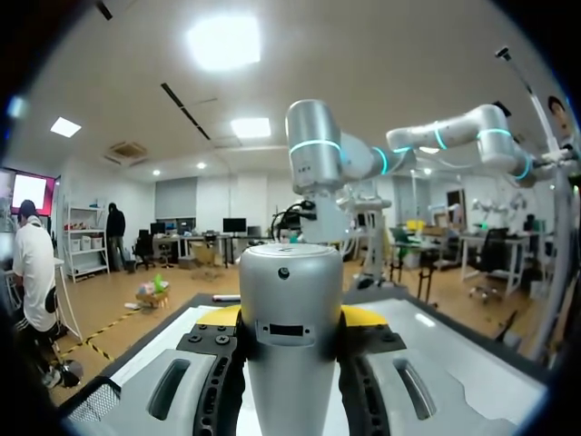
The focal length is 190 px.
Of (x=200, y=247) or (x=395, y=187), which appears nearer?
(x=200, y=247)

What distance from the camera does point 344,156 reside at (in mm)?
371

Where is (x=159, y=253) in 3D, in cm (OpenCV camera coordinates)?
(-359.6, 76.3, 413.9)

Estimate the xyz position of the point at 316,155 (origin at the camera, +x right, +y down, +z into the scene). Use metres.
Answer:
(0.036, -0.117, 0.309)

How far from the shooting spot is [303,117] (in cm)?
32.2

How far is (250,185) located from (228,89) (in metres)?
3.043

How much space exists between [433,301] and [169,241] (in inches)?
222.26

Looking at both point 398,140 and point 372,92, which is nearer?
point 398,140

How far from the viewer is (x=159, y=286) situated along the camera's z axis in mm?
1911

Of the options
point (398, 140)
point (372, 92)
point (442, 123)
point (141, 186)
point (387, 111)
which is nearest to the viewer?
point (442, 123)

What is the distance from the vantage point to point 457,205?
12.075 ft

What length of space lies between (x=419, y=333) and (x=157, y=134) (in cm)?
387.1

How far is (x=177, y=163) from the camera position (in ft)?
12.709

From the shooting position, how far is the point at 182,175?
15.381 ft

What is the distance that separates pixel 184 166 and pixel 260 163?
2.014 meters

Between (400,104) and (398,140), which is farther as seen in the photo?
(400,104)

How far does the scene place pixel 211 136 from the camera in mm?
3023

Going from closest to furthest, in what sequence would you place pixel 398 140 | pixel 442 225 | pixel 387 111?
pixel 398 140 → pixel 387 111 → pixel 442 225

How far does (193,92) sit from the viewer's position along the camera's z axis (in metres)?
1.707

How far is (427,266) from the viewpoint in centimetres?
315.4

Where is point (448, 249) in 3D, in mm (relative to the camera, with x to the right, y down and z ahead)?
(3406, 538, 3243)

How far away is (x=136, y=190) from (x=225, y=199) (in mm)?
2785

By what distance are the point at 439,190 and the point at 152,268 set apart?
776.2 cm
